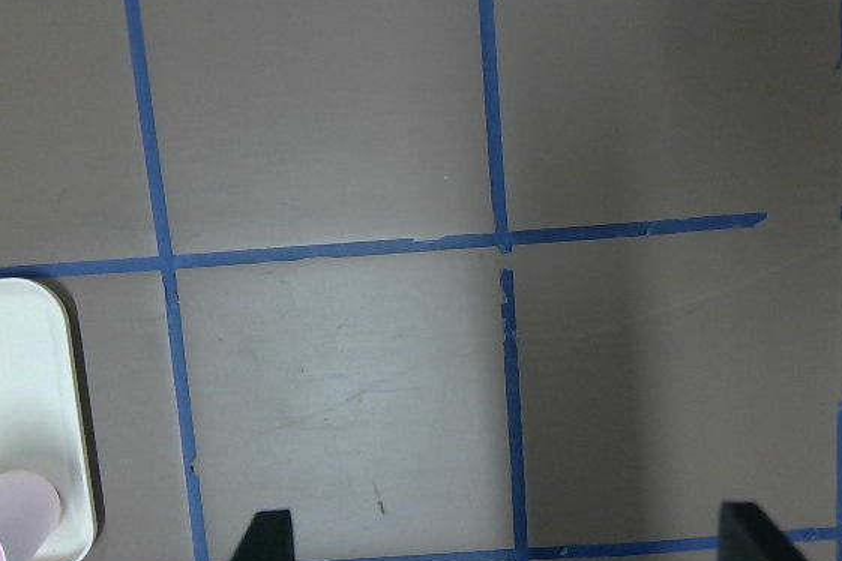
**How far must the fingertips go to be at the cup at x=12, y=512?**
17.2 in.

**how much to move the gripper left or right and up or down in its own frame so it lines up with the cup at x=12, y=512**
12.0 in left / 5.3 in down.

